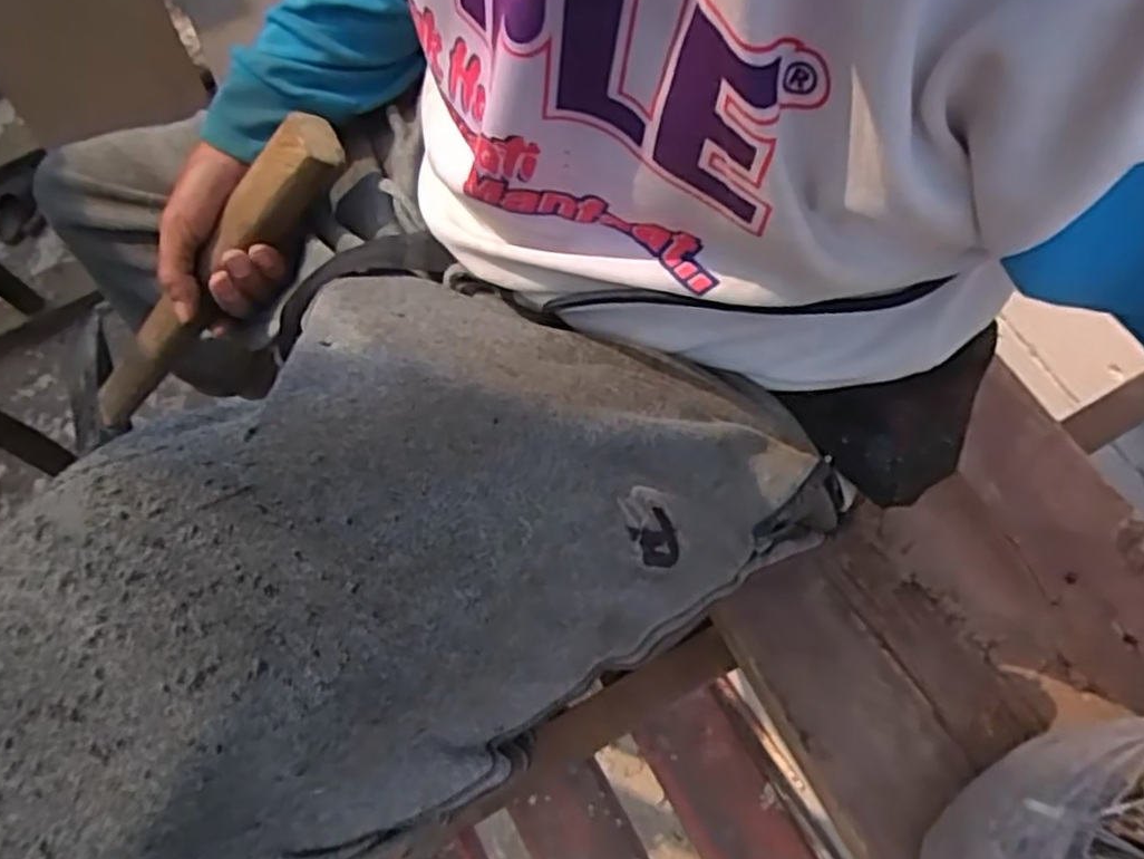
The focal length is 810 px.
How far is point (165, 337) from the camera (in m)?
0.539
